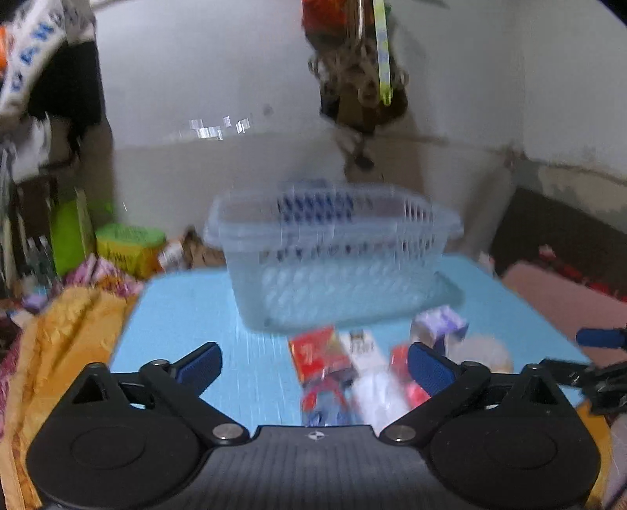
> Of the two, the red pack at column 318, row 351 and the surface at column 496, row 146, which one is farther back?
the surface at column 496, row 146
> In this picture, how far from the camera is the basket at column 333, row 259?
28.2cm
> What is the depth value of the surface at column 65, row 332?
58.1cm
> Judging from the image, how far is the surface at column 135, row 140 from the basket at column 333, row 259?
103.2cm
